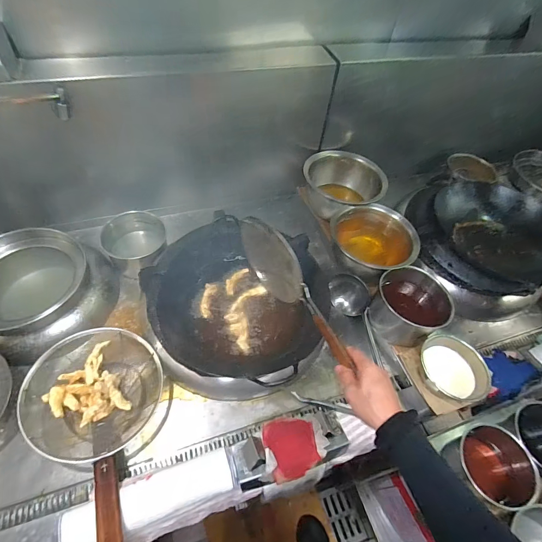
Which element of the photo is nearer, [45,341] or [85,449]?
[85,449]

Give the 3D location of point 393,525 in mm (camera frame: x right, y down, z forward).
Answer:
(403, 834, 1074)

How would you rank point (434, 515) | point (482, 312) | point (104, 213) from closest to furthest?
point (434, 515) → point (482, 312) → point (104, 213)

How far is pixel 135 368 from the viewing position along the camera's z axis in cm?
85.7

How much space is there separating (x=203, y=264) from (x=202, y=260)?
0.56 inches

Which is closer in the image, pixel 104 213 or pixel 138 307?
pixel 138 307

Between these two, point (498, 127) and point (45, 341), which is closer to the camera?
point (45, 341)

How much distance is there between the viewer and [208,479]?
665 mm

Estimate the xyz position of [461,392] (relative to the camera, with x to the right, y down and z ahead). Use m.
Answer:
(0.474, 0.303, 0.817)

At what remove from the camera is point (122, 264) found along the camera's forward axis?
103.6 centimetres

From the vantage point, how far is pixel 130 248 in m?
1.050

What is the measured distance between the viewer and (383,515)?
3.618ft

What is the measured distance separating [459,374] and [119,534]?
815 mm

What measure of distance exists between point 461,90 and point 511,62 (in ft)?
0.591

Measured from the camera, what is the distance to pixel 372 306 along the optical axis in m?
0.935

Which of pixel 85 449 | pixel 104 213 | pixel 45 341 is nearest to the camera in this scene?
pixel 85 449

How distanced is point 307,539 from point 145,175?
1.515 m

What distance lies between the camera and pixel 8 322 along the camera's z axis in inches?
34.27

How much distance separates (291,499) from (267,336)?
0.899 meters

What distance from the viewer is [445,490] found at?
1.440 ft

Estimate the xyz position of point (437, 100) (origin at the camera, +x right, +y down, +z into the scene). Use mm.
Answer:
(704, -722, 1383)

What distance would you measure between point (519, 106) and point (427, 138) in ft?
1.109

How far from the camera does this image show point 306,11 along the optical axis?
3.686 feet
